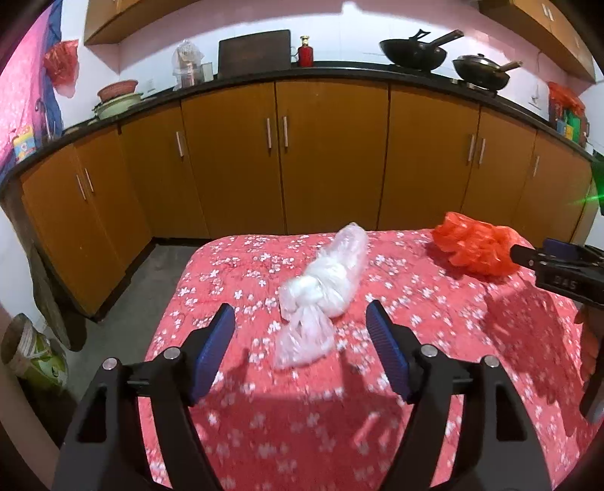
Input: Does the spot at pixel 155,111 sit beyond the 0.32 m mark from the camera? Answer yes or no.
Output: yes
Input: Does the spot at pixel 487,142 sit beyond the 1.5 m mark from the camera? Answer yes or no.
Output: no
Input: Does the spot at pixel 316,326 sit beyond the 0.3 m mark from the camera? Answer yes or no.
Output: no
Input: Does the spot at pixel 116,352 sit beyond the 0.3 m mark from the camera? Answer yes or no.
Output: yes
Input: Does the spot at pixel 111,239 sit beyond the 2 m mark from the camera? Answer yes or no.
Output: no
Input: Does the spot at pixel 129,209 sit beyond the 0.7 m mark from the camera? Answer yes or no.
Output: yes
